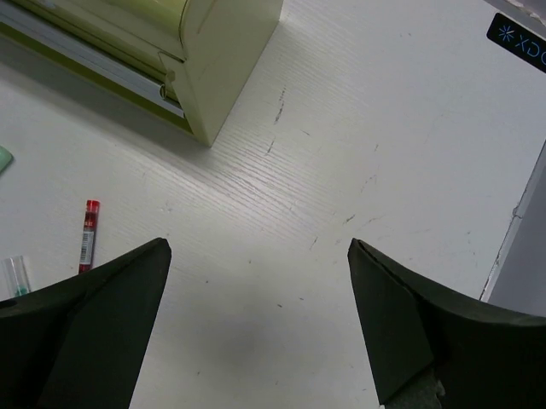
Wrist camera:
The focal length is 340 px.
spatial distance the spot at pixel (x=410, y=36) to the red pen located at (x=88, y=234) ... 38.1 centimeters
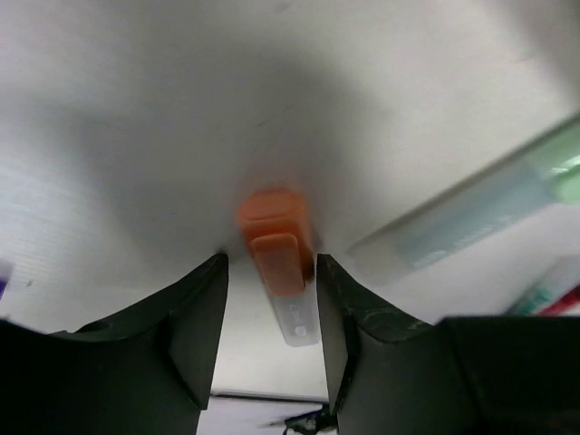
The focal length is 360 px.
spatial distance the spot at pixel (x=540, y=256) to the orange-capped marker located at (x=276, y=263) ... 13.9 centimeters
